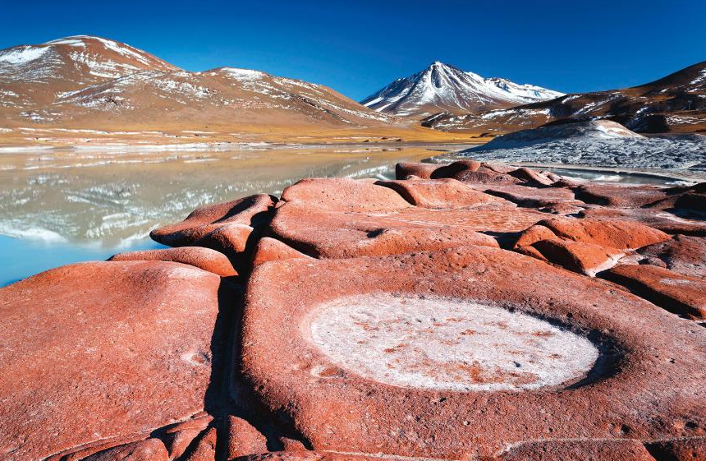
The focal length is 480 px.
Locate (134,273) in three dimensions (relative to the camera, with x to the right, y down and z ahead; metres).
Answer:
(-2.29, 0.45, 4.96)

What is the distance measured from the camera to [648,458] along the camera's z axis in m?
2.49

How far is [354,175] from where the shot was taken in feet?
73.4

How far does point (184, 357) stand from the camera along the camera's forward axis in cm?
364

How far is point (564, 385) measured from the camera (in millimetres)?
3338

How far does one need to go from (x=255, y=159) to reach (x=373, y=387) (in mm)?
30813

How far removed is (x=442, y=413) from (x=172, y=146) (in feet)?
157

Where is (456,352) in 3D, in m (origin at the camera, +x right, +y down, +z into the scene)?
(0.83, 0.98, 3.83)

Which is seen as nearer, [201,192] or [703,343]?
[703,343]

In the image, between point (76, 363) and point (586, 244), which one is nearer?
point (76, 363)

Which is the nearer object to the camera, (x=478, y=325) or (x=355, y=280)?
(x=478, y=325)

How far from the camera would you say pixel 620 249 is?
268 inches

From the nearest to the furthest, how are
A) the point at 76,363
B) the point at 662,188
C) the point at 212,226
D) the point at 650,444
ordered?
the point at 650,444
the point at 76,363
the point at 212,226
the point at 662,188

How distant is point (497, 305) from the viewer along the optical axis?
4.82 meters

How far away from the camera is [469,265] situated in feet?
18.0

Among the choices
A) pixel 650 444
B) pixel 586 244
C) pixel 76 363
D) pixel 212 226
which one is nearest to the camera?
pixel 650 444

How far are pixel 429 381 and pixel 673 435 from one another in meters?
1.43

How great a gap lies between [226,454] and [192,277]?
2734 mm

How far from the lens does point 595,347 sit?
3940 mm

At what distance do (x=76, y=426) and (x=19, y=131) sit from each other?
69.8 meters

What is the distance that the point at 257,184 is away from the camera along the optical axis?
59.7ft

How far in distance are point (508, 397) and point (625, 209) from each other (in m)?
8.53

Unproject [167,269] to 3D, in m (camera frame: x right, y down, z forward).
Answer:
(-1.94, 0.41, 4.97)
